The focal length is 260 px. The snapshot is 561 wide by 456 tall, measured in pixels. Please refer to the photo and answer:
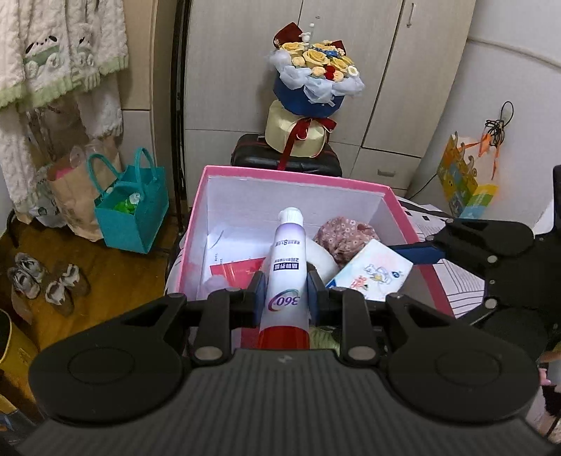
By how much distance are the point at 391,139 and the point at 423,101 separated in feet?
0.748

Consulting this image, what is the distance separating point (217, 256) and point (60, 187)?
0.802 metres

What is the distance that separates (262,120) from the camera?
0.915 m

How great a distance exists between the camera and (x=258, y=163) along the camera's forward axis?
2.614ft

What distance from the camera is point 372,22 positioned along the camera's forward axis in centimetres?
68.8

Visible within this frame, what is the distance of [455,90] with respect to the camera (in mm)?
875

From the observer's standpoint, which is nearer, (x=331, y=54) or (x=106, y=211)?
(x=331, y=54)

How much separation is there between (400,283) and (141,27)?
1097 mm

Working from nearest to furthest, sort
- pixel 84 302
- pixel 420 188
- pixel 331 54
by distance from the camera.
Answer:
pixel 331 54, pixel 84 302, pixel 420 188

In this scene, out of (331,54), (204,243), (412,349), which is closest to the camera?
(412,349)

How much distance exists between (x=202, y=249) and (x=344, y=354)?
9.26 inches

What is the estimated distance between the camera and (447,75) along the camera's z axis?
824 millimetres

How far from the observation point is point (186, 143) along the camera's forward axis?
932 millimetres

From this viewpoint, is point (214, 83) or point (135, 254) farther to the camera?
point (135, 254)

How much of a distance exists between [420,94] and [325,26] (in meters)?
0.479

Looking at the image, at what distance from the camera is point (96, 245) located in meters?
1.007

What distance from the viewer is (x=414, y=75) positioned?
832 millimetres

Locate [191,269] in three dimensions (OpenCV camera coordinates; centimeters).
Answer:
(-7.2, 4.1, 19.3)

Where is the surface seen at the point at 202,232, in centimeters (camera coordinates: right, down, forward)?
(-8.4, 1.6, 26.3)

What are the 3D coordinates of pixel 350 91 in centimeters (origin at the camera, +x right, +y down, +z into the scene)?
(17.8, -33.3, 62.7)

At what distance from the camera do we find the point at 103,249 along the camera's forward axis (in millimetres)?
1004

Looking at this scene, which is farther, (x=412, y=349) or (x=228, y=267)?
(x=228, y=267)

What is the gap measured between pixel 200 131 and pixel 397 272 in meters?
0.900
